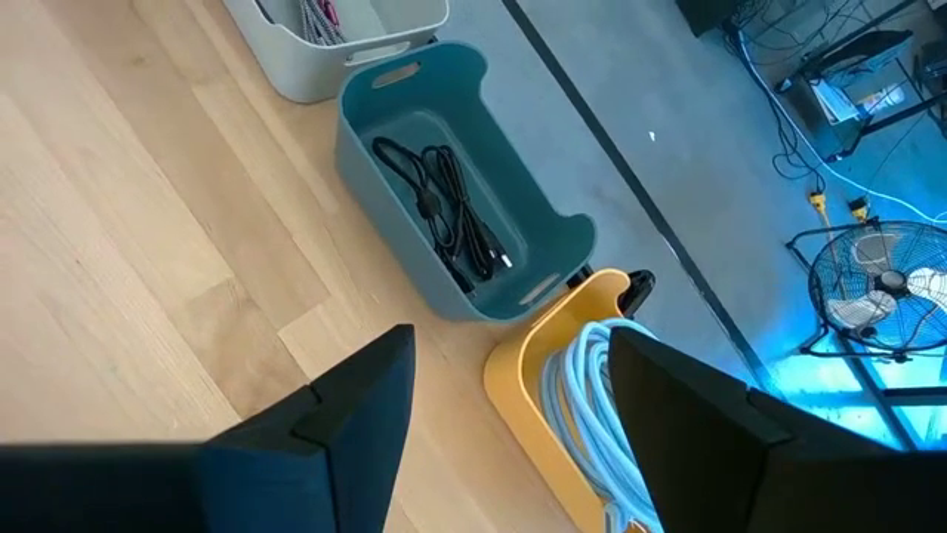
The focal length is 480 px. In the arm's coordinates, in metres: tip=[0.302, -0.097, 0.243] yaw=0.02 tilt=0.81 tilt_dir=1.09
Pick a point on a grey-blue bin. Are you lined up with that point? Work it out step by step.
Grey-blue bin: pixel (443, 176)
Going straight down, the gripper lands at: (318, 401)
Offset right in the image: about 0.084 m
Offset up in the image: about 0.187 m
Image right, in the arm's axes = (cos(yaw), sin(yaw)) = (cos(0.02), sin(0.02)) = (1.000, 0.020)
Image up, in the arm's axes = (-sin(yaw), cos(yaw)) = (-0.020, 1.000)
Move = offset right * image right + offset up * image up = 0.084 * (1.000, 0.020) + 0.187 * (-0.020, 1.000) = (0.080, 0.189) m
Goal = tip + move = (0.302, -0.097) + (0.080, 0.189) = (0.382, 0.092) m
Distance to move = sqrt(0.080^2 + 0.189^2) = 0.205 m
Lined up (within 0.02 m)? 0.205 >= 0.02, so no
